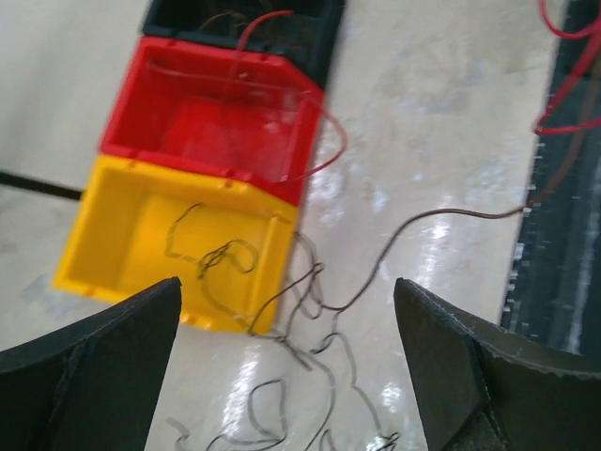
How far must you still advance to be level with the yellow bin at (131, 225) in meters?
0.172m

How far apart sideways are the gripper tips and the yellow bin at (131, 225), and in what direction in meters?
Left 0.170m

